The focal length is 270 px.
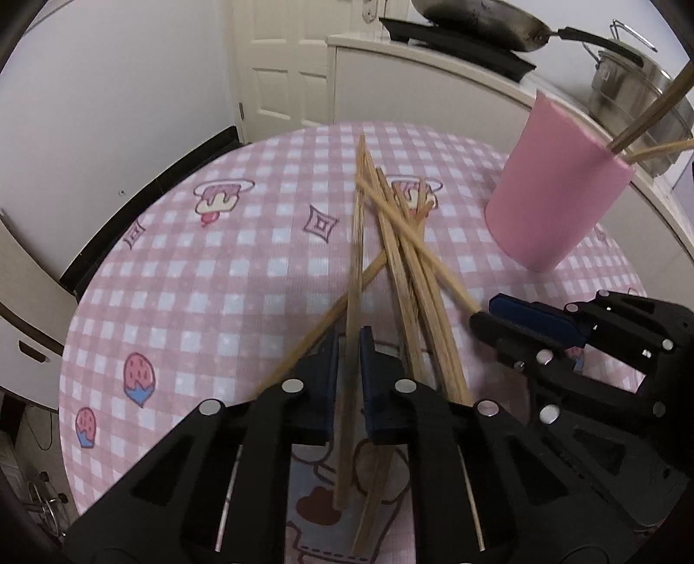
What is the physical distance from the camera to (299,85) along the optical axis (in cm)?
99.2

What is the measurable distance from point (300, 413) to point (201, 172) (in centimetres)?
22.4

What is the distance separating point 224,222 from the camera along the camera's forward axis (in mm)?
174

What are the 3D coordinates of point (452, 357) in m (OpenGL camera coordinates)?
(0.051, -0.044, -0.121)

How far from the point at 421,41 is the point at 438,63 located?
95 millimetres

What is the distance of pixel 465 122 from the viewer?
0.355 metres

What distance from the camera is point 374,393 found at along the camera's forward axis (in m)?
0.079

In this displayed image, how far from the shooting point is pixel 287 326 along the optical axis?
13.7 cm

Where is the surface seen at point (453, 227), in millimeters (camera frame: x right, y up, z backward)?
(76, 29, -184)

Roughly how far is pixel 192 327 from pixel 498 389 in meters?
0.175

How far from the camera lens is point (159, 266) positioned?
151mm

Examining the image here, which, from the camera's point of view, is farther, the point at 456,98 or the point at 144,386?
the point at 456,98

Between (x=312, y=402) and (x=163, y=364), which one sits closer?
(x=312, y=402)

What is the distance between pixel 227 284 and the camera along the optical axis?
0.484ft

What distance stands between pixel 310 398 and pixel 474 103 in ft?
1.425

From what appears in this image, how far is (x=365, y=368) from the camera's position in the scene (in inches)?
3.60

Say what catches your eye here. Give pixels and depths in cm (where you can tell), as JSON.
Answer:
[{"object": "pink cup", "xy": [555, 191], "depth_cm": 12.0}, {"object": "counter", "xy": [433, 64], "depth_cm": 30.8}, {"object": "pink checked tablecloth", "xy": [208, 269], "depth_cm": 15.3}, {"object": "wok", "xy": [477, 25]}, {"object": "white door", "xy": [281, 57], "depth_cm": 90.3}, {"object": "steel pot", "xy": [638, 87]}]

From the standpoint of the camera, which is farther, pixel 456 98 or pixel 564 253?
pixel 456 98
